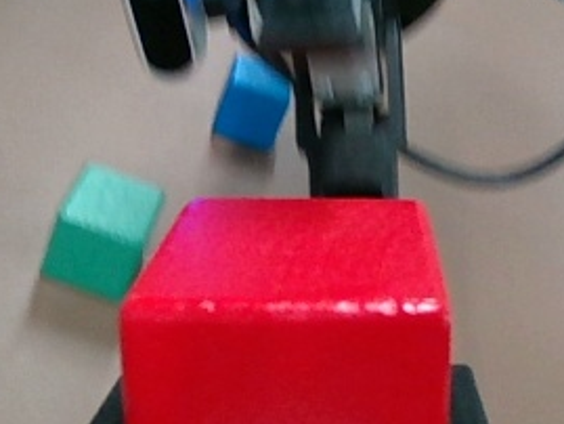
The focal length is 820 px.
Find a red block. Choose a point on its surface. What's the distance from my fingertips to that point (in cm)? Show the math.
Where the fingertips would meet: pixel (297, 407), depth ≈ 16.4 cm
Red block: pixel (284, 326), depth ≈ 12.3 cm
Forward = object depth − fingertip depth = 12.3 − 16.4 = -4.1 cm
Right of the fingertips ≈ 0.1 cm
Down from the fingertips ≈ -2.8 cm
Straight-line distance = √(forward² + right² + down²) = √((-4.1)² + 0.1² + (-2.8)²) = 5.0 cm
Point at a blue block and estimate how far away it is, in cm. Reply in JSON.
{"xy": [254, 99], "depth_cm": 64.6}
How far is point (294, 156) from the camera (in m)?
0.68
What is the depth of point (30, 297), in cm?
45.3
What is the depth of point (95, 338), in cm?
44.7
